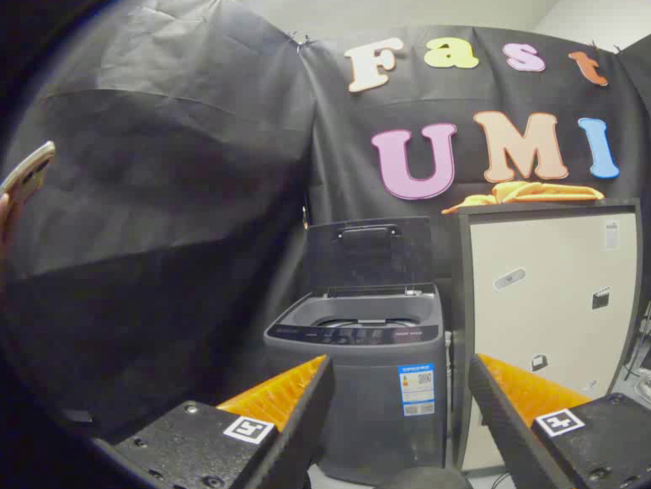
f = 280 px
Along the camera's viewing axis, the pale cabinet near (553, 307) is 31.4 cm out.
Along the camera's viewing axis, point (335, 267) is 77.2 cm out.
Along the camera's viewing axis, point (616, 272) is 26.6 cm out.
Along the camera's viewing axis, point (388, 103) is 88.8 cm out.
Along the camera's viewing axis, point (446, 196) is 84.3 cm out.
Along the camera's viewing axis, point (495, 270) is 34.4 cm out.
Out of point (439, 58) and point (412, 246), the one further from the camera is point (439, 58).
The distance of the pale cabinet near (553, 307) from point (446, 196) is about 61.2 cm.
